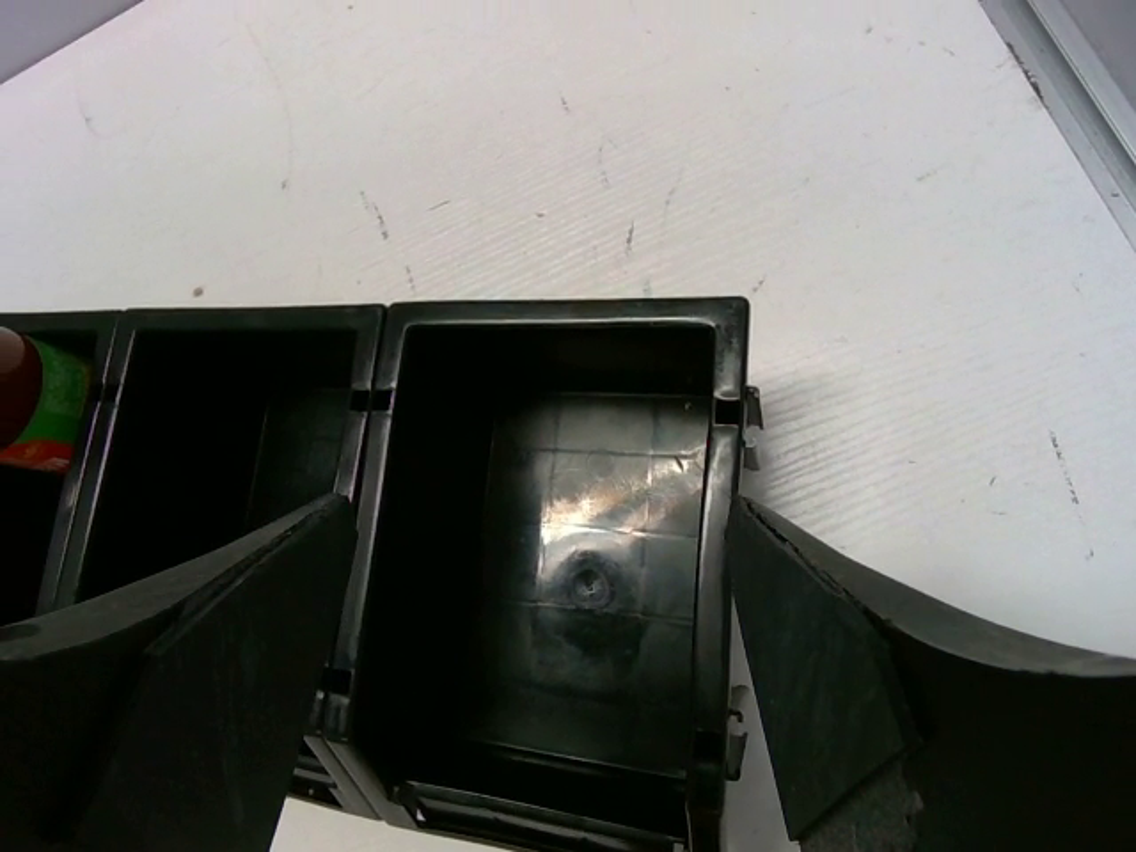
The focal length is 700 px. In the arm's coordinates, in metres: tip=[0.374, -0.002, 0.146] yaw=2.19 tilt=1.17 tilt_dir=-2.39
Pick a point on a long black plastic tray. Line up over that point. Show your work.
Long black plastic tray: pixel (549, 315)
Spot straight below the gripper: (652, 561)
Error right in the image ≈ -0.016 m
Error up in the image ≈ 0.070 m
Image right, in the arm's axes = (cos(yaw), sin(yaw)) = (cos(2.19), sin(2.19)) = (-0.580, 0.814)
Image up, in the arm's axes = (-sin(yaw), cos(yaw)) = (-0.814, -0.580)
Move = error right × image right + error up × image up = -0.016 × (-0.580, 0.814) + 0.070 × (-0.814, -0.580) = (-0.048, -0.054) m
New position = tip + move = (0.374, -0.002) + (-0.048, -0.054) = (0.326, -0.056) m
Length of the move = √((-0.048)² + (-0.054)²) = 0.072 m
Lined up to begin with (within 0.02 m)? 0.072 ≥ 0.02, so no
